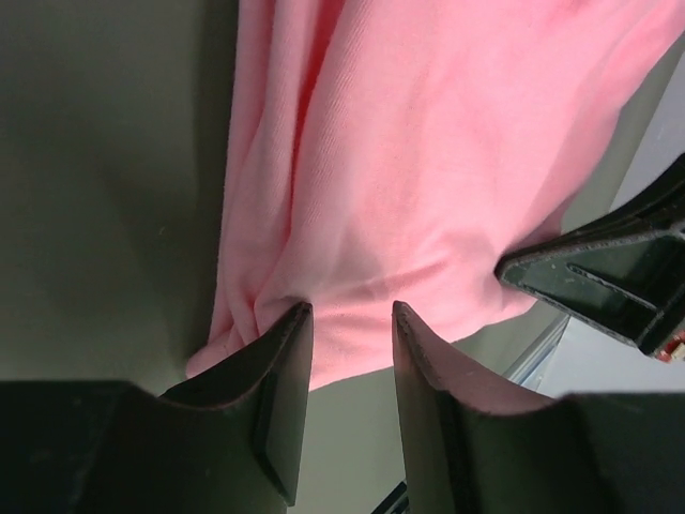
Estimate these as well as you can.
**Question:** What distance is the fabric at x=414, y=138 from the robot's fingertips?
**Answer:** approx 63 millimetres

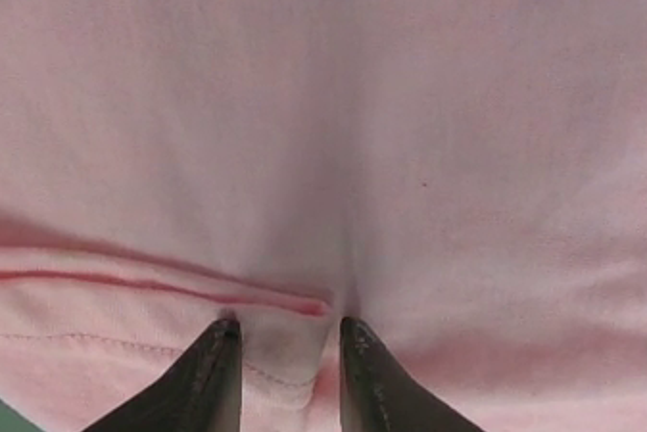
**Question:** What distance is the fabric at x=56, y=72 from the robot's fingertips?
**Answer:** approx 66 millimetres

